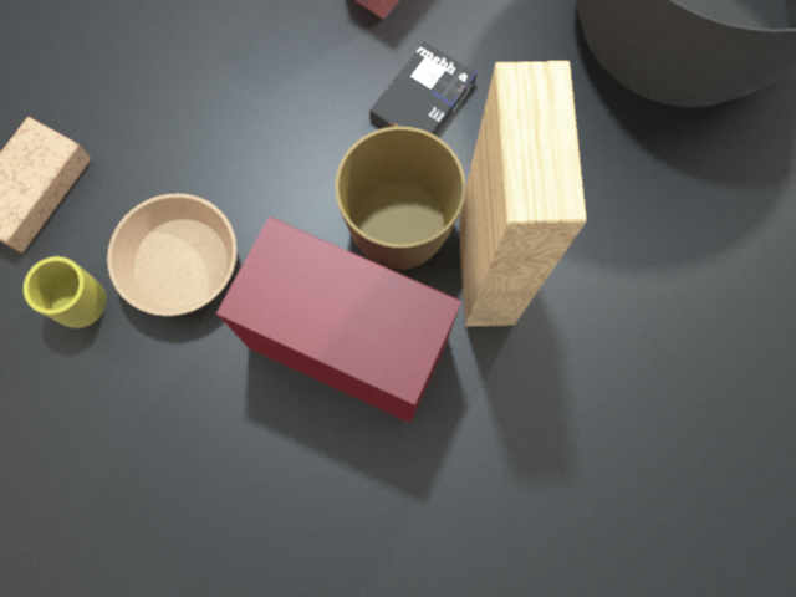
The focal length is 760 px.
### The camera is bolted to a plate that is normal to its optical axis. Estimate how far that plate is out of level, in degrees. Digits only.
15

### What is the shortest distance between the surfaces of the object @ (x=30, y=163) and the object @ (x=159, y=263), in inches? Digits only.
2.1

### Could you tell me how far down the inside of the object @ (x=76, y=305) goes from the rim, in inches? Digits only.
1.2

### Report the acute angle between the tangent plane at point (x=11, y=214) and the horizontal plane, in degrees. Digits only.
0

